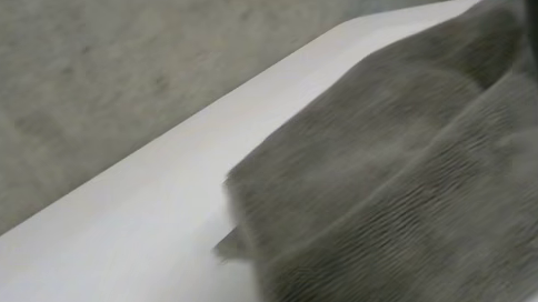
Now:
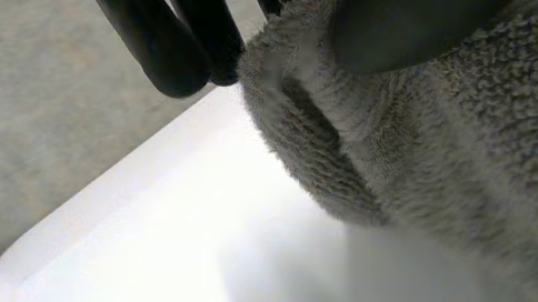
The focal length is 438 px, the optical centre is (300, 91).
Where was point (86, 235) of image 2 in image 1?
out of view
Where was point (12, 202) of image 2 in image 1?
out of view
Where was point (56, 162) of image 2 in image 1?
out of view
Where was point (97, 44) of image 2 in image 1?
out of view
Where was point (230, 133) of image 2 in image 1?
out of view
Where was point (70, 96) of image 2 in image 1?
out of view
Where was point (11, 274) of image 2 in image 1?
out of view
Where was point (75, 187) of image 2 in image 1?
out of view
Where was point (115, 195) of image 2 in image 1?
out of view
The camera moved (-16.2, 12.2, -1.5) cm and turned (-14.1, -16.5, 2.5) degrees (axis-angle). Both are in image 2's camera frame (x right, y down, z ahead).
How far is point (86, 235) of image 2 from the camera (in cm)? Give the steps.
Match in image 1: out of view, so can't triangulate
Estimated depth ≈ 47.2 cm
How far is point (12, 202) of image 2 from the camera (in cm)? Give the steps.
Match in image 1: out of view, so can't triangulate
Estimated depth ≈ 58.2 cm
